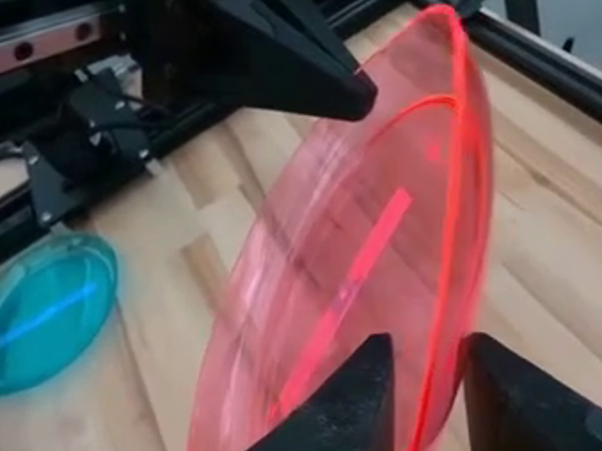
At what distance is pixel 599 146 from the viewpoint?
40.1 cm

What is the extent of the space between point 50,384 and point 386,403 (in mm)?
457

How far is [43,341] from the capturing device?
0.498 m

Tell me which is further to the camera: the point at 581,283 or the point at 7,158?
the point at 7,158

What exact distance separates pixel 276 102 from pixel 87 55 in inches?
2.46

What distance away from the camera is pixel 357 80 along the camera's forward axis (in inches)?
7.69

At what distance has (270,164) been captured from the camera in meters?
0.534

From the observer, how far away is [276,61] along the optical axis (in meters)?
0.200

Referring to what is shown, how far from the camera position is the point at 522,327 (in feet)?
1.117

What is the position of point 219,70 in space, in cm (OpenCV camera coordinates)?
(-2.8, -5.5, 21.4)

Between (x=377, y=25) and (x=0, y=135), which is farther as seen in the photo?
(x=377, y=25)

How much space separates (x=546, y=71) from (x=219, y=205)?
0.298m

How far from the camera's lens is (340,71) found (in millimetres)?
195

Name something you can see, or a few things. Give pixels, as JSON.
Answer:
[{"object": "pink plate", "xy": [347, 270]}]

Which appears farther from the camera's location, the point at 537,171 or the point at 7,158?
the point at 7,158

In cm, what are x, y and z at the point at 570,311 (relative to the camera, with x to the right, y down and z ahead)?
(16.5, 5.3, 33.3)

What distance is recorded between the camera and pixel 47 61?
192 millimetres

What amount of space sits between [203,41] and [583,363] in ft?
0.861
